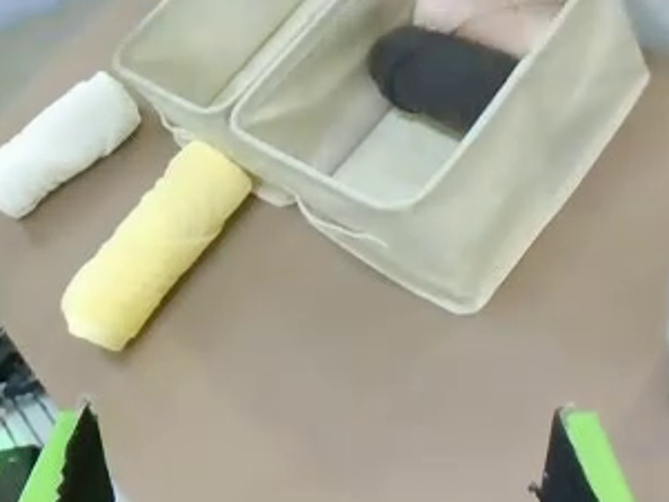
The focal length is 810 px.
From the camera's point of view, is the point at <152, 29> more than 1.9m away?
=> no
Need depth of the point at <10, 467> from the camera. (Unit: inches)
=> 36.0in
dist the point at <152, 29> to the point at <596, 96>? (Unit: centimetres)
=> 46.2cm
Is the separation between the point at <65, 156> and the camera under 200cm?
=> yes
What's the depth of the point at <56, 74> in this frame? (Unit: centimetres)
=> 110.2cm
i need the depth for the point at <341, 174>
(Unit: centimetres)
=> 75.5cm
